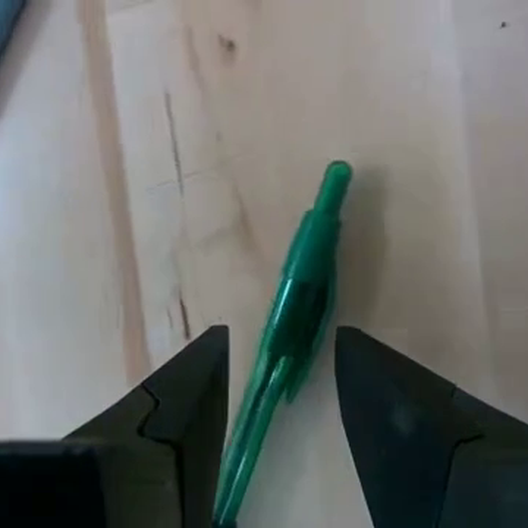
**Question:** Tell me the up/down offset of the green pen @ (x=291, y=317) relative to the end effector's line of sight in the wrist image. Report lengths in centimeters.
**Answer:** 0.6 up

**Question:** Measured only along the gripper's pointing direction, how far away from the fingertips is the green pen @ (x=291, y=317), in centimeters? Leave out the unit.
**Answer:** 0.5

